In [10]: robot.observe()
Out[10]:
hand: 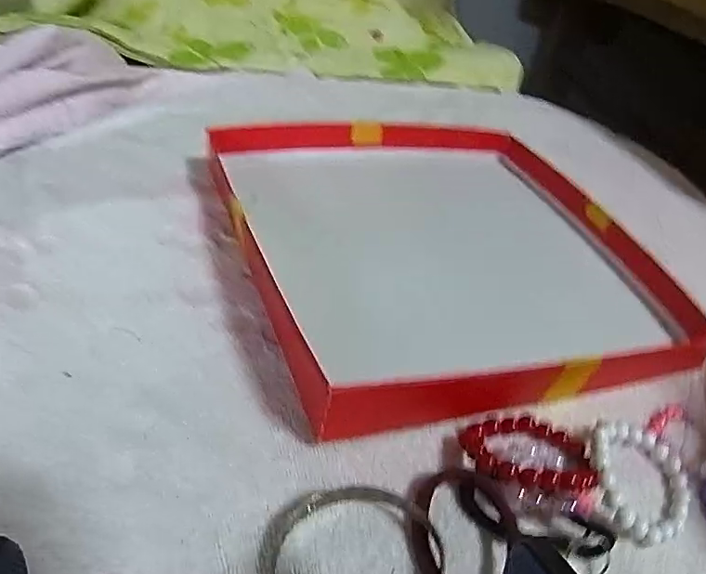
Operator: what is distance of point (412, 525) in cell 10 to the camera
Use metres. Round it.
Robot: 0.20 m
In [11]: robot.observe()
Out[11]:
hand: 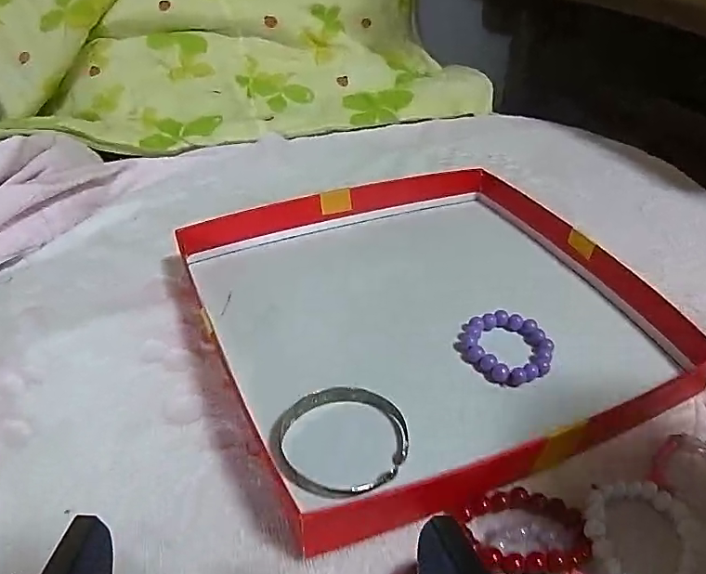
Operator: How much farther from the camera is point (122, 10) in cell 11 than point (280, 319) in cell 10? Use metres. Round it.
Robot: 0.50 m
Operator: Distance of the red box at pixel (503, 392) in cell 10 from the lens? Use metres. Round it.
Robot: 0.24 m
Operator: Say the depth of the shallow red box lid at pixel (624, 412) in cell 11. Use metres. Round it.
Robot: 0.26 m
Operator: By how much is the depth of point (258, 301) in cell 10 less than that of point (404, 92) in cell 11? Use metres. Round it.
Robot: 0.45 m
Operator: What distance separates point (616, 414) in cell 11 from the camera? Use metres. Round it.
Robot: 0.25 m
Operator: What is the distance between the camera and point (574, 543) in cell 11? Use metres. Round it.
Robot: 0.22 m
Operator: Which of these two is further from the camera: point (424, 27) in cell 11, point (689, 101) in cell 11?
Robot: Point (424, 27) in cell 11
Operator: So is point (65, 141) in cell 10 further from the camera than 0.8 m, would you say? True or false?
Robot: False
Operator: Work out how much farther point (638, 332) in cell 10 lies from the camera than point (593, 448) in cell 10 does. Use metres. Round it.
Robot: 0.09 m
